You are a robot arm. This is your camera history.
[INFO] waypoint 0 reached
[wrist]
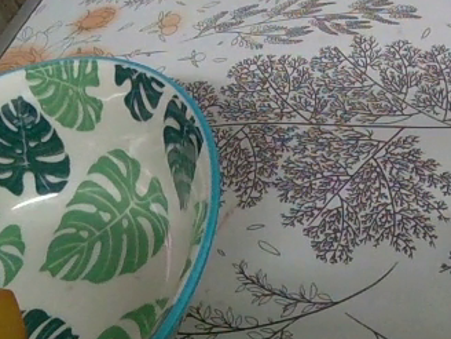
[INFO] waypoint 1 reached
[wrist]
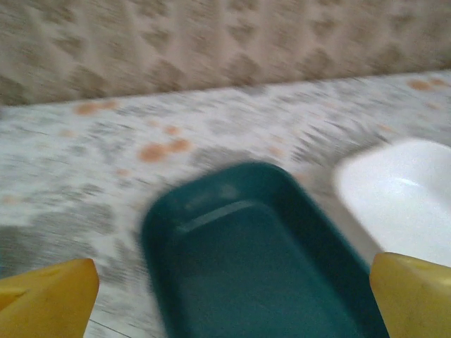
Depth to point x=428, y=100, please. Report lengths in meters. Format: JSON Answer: {"result_m": 0.479}
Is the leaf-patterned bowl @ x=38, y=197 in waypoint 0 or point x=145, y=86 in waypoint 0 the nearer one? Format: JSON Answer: {"result": "point x=145, y=86 in waypoint 0"}
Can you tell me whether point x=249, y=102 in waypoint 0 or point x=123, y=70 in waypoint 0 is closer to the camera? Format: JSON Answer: {"result": "point x=123, y=70 in waypoint 0"}
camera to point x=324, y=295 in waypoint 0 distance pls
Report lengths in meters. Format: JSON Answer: {"result_m": 0.166}
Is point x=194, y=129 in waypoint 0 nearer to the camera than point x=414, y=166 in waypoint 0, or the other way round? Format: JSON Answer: {"result": "point x=194, y=129 in waypoint 0"}
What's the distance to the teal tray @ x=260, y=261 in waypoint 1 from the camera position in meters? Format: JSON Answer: {"result_m": 0.288}
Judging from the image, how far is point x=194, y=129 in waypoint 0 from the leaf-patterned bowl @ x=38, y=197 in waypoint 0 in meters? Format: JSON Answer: {"result_m": 0.078}
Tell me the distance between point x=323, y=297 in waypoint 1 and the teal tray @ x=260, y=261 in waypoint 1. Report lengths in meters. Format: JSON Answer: {"result_m": 0.068}
